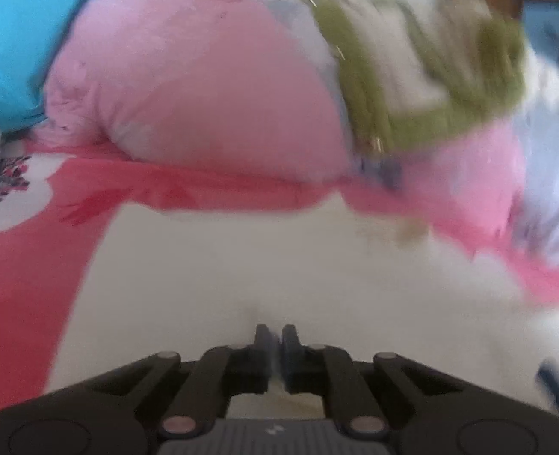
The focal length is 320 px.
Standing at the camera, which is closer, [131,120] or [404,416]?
[404,416]

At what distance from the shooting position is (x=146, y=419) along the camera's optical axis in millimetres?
61

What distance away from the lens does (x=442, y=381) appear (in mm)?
72

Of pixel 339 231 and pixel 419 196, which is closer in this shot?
pixel 339 231

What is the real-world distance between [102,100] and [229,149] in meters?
0.170

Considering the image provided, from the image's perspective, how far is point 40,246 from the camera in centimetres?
20.2

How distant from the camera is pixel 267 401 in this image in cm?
12.8

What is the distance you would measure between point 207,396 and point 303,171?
340 mm

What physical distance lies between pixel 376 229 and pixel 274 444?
27.8 cm

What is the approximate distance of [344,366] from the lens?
86 mm

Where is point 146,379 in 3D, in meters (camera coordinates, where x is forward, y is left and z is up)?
(0.072, 0.035, -0.040)

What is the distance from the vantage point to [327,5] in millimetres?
360

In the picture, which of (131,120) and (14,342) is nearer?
(14,342)

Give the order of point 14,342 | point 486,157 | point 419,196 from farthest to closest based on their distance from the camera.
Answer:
point 419,196 > point 486,157 > point 14,342

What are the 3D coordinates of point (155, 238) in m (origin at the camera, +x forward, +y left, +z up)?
(0.212, 0.086, -0.007)

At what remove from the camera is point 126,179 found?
0.308 metres

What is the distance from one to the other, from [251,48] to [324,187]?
19.5 cm

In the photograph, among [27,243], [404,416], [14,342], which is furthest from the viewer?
[27,243]

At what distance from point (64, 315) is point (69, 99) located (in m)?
0.310

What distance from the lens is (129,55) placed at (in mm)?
287

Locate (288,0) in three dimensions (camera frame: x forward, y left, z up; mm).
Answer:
(389, -15, 339)

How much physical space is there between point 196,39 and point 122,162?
161 mm

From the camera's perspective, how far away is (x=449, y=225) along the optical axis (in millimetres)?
428
